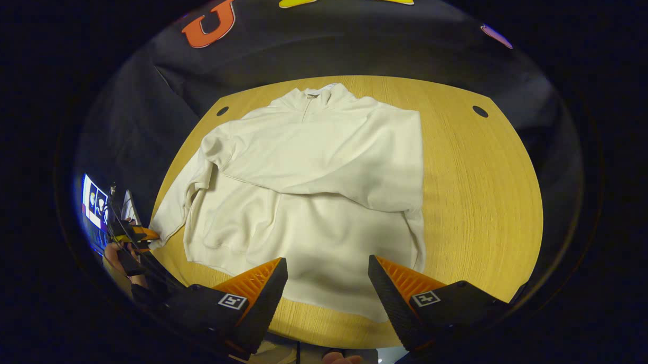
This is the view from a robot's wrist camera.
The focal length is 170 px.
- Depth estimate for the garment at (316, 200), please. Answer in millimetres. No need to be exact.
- 254 mm
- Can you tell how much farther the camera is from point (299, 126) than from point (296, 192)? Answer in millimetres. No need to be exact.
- 103 mm
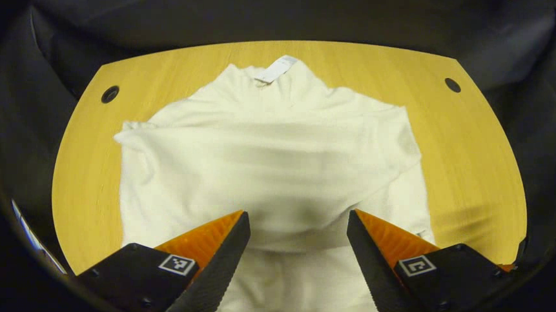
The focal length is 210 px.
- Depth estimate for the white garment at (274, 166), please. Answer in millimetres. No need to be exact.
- 257 mm
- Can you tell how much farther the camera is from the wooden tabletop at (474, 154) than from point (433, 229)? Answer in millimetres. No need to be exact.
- 61 mm
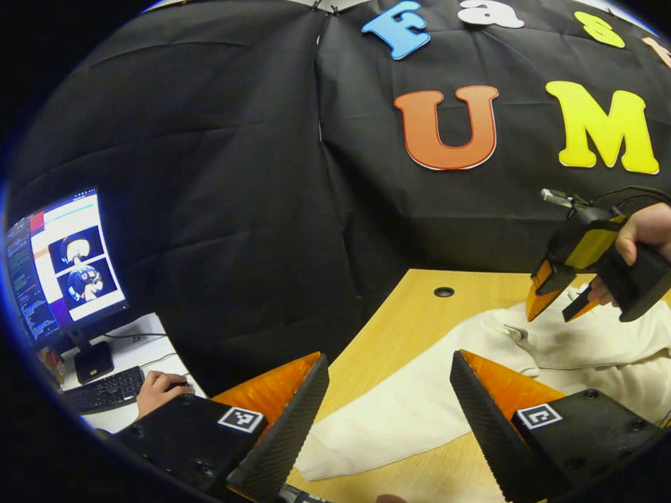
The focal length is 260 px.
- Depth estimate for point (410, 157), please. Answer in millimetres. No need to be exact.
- 678 mm
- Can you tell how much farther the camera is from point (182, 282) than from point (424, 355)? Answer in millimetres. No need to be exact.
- 299 mm
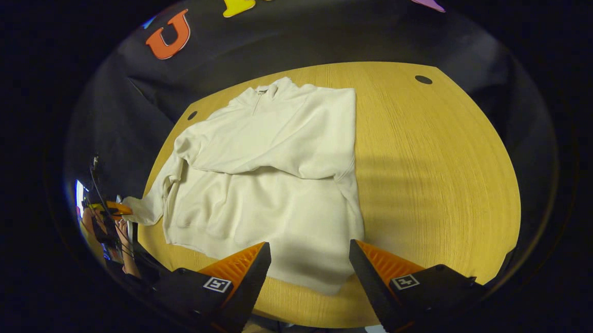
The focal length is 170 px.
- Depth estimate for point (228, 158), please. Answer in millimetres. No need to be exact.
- 327 mm
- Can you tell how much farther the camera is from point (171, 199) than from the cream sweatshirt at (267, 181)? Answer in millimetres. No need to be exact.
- 63 mm
